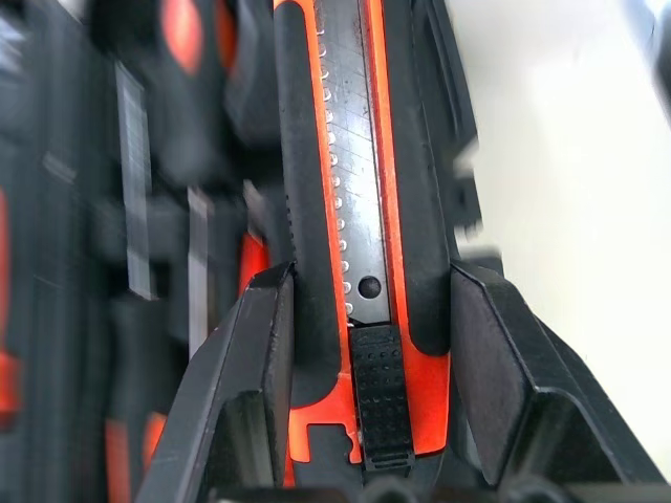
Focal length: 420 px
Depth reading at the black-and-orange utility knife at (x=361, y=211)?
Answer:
0.101 meters
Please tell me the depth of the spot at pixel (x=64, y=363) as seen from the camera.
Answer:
0.138 meters
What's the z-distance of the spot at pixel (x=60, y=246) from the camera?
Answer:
0.144 meters
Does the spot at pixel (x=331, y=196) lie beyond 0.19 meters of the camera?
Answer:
no
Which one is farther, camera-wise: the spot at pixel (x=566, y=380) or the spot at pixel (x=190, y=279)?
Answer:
the spot at pixel (x=190, y=279)
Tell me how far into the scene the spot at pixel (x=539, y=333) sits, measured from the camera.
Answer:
0.067 meters
